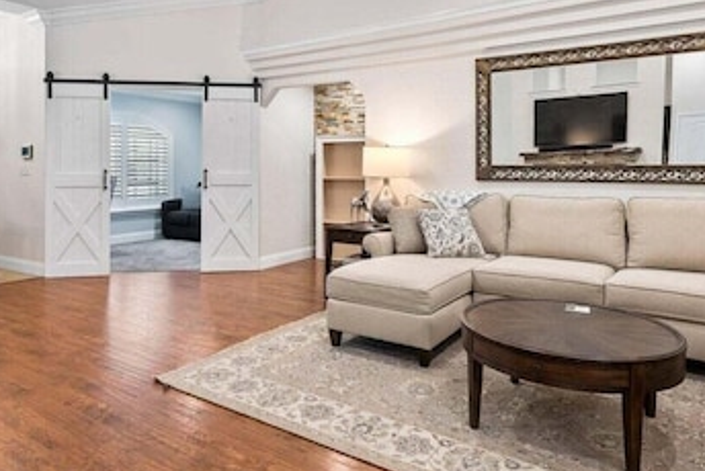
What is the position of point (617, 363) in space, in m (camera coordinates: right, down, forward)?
(1.05, 0.49, 2.37)

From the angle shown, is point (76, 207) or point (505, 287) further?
point (76, 207)

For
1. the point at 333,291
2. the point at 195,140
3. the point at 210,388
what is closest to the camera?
the point at 210,388

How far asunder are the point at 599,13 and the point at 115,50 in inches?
197

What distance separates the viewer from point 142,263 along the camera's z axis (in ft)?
23.0

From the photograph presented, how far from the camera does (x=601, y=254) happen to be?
163 inches

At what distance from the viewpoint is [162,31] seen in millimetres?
6082

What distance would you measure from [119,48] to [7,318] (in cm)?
324

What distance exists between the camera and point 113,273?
20.8 ft

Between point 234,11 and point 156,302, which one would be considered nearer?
point 156,302

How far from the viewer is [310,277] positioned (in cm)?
619

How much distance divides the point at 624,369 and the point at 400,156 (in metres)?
3.09

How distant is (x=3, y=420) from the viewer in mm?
2759

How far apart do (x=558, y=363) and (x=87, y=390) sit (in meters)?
2.46

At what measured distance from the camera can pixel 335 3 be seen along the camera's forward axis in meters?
5.52

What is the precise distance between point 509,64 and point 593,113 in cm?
80

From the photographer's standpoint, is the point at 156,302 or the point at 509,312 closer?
the point at 509,312

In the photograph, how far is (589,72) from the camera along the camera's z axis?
4.43 meters

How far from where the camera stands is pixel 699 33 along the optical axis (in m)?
3.99

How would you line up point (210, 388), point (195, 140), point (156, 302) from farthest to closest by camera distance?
1. point (195, 140)
2. point (156, 302)
3. point (210, 388)

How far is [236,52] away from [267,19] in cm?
54

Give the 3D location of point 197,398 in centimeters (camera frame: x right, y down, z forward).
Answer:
(-85, 86, 307)

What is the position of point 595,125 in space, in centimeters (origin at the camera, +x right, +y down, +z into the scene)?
(192, -90, 447)
